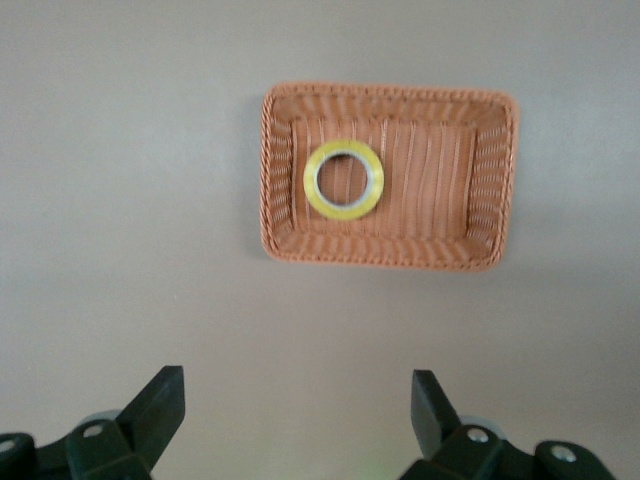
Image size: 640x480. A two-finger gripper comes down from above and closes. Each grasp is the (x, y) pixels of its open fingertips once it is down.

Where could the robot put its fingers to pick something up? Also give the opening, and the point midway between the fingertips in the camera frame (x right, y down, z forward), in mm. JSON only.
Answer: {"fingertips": [[322, 220], [335, 195]], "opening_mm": 44, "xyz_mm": [9, -56, 598]}

